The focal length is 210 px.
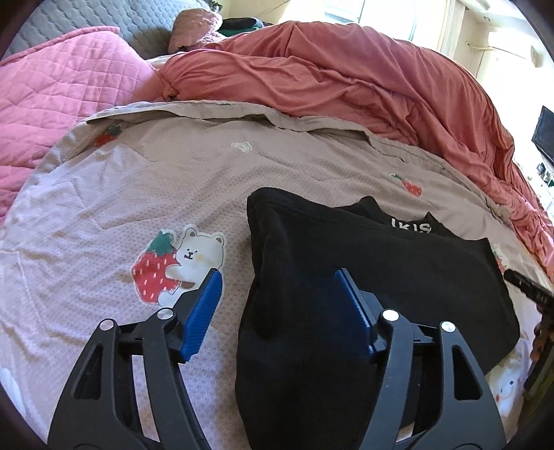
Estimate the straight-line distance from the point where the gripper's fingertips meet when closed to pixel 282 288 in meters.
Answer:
0.015

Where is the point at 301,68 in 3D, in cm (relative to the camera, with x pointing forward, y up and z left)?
(40.7, 36.1, -5.9)

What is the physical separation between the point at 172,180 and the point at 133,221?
7.6cm

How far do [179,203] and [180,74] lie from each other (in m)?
0.455

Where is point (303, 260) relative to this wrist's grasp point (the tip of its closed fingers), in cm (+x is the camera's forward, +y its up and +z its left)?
(3.0, 0.5, -2.1)

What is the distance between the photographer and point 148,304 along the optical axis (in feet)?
0.452

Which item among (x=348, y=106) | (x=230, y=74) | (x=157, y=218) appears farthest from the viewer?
(x=348, y=106)

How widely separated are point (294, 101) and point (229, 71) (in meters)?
0.173

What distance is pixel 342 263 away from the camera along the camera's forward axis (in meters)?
0.163

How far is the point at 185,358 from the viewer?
59 millimetres

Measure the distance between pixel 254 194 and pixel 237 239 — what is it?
0.048 meters

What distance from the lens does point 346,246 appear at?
17.4 cm

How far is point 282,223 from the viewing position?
0.173 meters

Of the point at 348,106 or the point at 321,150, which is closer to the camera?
the point at 321,150

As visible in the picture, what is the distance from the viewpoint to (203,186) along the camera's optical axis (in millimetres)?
237

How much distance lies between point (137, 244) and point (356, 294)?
0.187 meters

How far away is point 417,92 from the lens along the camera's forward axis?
0.404m

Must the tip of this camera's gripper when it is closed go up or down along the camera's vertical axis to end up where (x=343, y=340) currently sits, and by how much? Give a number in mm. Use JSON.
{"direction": "down", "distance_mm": 43}

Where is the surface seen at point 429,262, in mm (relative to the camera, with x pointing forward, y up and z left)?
(189, -46, -170)

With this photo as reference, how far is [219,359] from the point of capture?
12.3 cm

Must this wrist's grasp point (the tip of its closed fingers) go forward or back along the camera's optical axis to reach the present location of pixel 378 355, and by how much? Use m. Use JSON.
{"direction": "back", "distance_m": 0.072}

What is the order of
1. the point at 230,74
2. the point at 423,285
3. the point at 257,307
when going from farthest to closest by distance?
the point at 230,74 → the point at 423,285 → the point at 257,307

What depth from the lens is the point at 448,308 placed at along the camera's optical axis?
0.144 meters

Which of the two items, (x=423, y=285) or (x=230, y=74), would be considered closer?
(x=423, y=285)

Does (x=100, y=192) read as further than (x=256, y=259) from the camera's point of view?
Yes

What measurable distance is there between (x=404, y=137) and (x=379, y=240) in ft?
1.621

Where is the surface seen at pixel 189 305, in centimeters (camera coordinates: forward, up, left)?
(8.3, -3.6, 3.8)
